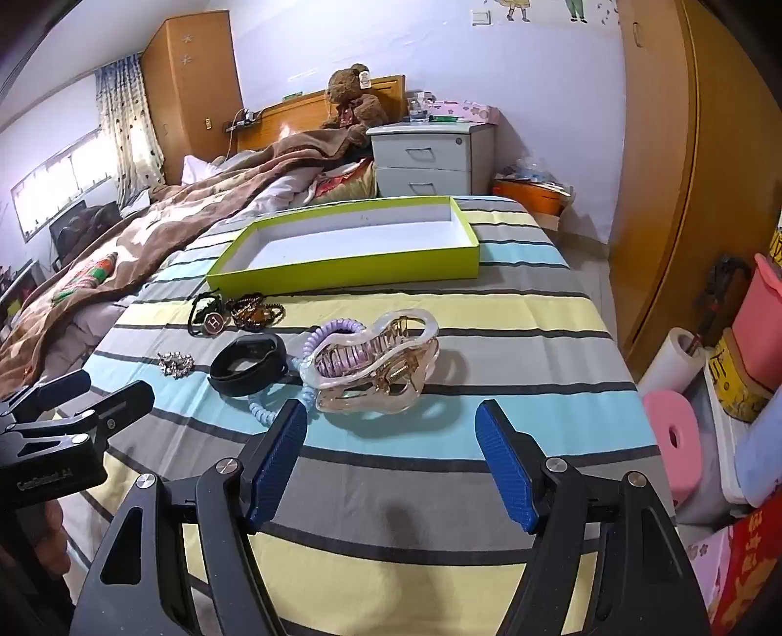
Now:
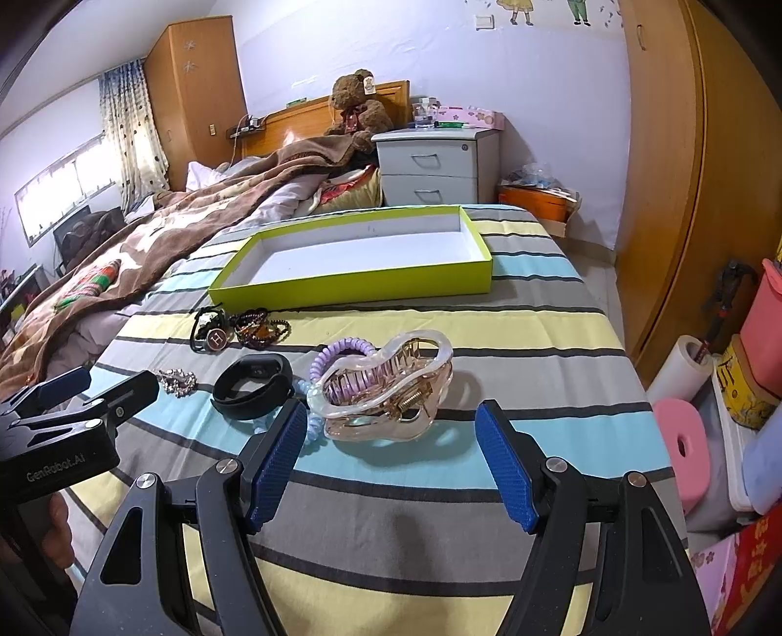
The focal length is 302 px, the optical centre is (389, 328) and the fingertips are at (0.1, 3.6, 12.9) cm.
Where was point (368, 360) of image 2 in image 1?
[358, 336]
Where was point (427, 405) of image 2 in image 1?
[414, 379]
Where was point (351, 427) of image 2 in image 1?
[341, 399]
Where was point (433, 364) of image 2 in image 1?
[419, 339]
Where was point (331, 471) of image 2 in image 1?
[322, 443]
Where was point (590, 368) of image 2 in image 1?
[575, 349]
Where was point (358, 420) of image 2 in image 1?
[348, 393]
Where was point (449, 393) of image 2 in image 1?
[436, 369]
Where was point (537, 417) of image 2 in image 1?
[522, 393]
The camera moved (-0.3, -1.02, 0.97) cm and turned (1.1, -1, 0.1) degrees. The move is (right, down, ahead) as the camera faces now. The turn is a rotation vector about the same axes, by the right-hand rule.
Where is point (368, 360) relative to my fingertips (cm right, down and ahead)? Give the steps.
In image 1: (358, 336)
Lens distortion: small
With the camera's turn undone = (358, 336) rotated by (-1.1, 1, -0.1) degrees = (363, 342)
Disparity in y = 342 - 360 = -18 px
Pixels from centre = 342 - 328 = 14 px
Depth = (focal length × move down - pixels from centre × move ahead) / disparity = (302 × (-1.02) - 14 × 0.97) / (-18) = (-308.04 - 13.58) / (-18) = -321.62 / (-18) = 17.9 cm
Right of the camera = (x - centre x) × depth / focal length = (368 - 389) × 17.9 / 302 = -1.2 cm
Down from the camera = (y - centre y) × depth / focal length = (360 - 328) × 17.9 / 302 = 1.9 cm
Offset = (right, down, depth) - fingertips = (-1.2, 1.9, 17.9) - (0.1, 3.6, 12.9) = (-1.3, -1.7, 5.0) cm
Would the fingertips close on that exact spot? no
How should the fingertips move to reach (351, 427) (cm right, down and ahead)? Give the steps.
In image 1: (341, 399)
Lens distortion: too large to triangulate
Depth by eye ≈ 15.5 cm
Right of the camera ≈ -2.0 cm
Down from the camera ≈ 5.3 cm
Offset = (right, down, depth) - fingertips = (-2.0, 5.3, 15.5) - (0.1, 3.6, 12.9) = (-2.1, 1.7, 2.6) cm
Would the fingertips close on that exact spot? no
